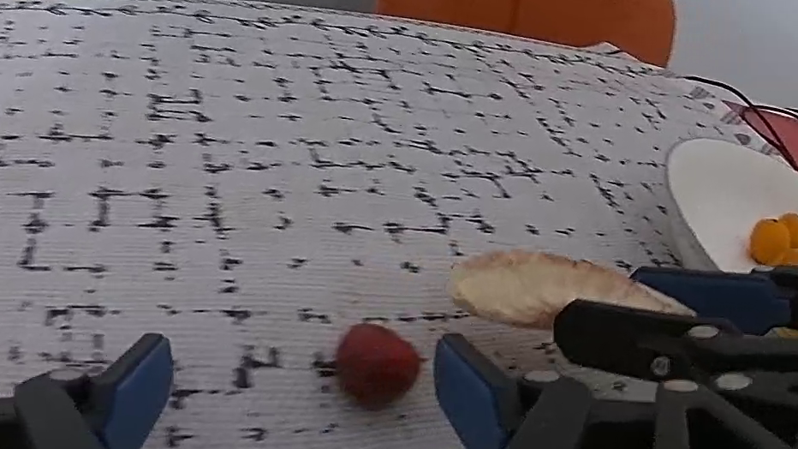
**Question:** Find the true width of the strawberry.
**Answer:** Probably around 2.5 cm.

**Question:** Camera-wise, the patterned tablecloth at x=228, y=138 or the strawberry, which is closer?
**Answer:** Closer: the strawberry

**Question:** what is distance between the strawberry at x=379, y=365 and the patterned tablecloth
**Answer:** About 14.0 cm.

